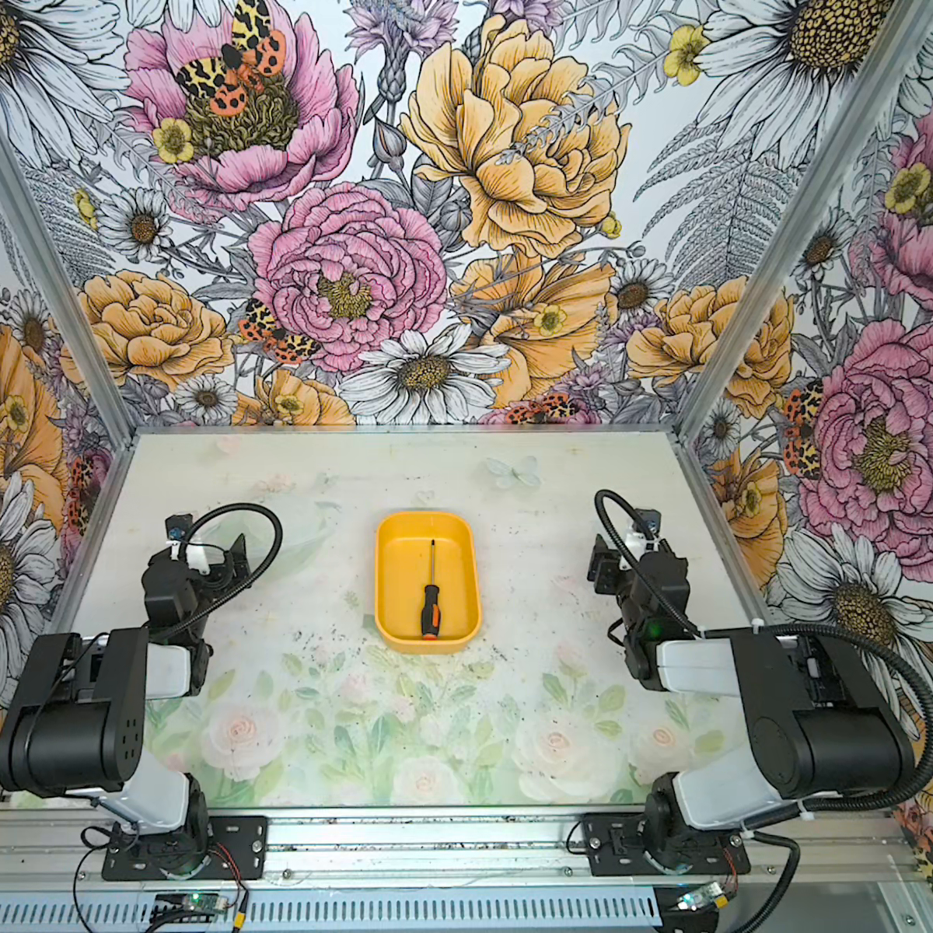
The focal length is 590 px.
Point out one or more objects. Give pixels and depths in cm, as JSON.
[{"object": "orange black handled screwdriver", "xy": [431, 614], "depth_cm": 93.1}, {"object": "yellow plastic bin", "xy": [402, 538], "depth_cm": 103.5}]
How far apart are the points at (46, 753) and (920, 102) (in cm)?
118.7
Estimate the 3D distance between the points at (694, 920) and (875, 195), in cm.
97.2
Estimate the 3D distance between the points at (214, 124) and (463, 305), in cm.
48.3
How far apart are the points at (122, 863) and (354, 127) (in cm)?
103.3
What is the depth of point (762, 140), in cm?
85.8
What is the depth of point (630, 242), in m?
0.974
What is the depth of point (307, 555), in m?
1.041
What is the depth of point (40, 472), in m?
0.980
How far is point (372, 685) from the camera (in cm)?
89.9
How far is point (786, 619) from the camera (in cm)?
98.5
